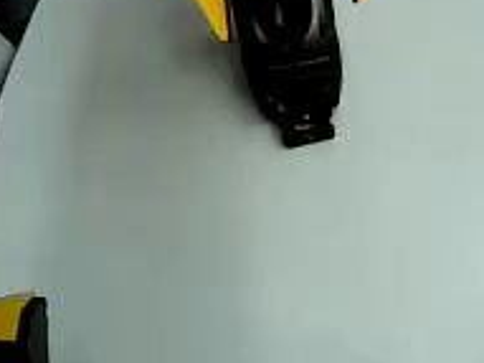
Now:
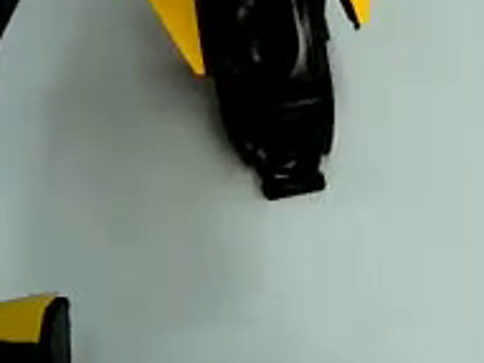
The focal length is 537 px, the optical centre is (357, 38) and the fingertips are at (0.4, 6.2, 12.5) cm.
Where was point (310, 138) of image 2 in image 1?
[324, 93]
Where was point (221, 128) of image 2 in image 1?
[245, 88]
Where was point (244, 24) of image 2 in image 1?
out of view
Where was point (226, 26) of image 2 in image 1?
out of view
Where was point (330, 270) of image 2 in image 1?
[334, 248]
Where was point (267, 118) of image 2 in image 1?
[286, 76]
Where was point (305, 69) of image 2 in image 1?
[318, 33]
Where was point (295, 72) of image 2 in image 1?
[308, 36]
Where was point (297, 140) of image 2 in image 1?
[312, 96]
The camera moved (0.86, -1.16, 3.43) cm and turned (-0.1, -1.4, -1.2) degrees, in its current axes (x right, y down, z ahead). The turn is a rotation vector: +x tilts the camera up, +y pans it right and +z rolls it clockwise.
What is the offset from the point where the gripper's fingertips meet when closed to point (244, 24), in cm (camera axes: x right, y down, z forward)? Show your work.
Same point in image 1: out of view, so can't triangulate
Estimated depth ≈ 18.4 cm
Right of the camera = (x - centre x) × depth / focal length = (244 - 357) × 18.4 / 537 = -3.9 cm
Down from the camera = (y - centre y) × depth / focal length = (24 - 38) × 18.4 / 537 = -0.5 cm
From the fingertips = (right, down, depth) - fingertips = (-3.9, -0.5, 18.4) - (0.4, 6.2, 12.5) = (-4.3, -6.7, 5.9) cm
Would the fingertips close on that exact spot? no
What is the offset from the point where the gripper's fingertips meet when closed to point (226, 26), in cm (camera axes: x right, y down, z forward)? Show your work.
Same point in image 1: out of view, so can't triangulate
Estimated depth ≈ 18.5 cm
Right of the camera = (x - centre x) × depth / focal length = (226 - 357) × 18.5 / 537 = -4.5 cm
Down from the camera = (y - centre y) × depth / focal length = (26 - 38) × 18.5 / 537 = -0.4 cm
From the fingertips = (right, down, depth) - fingertips = (-4.5, -0.4, 18.5) - (0.4, 6.2, 12.5) = (-4.9, -6.6, 6.0) cm
Would the fingertips close on that exact spot? no
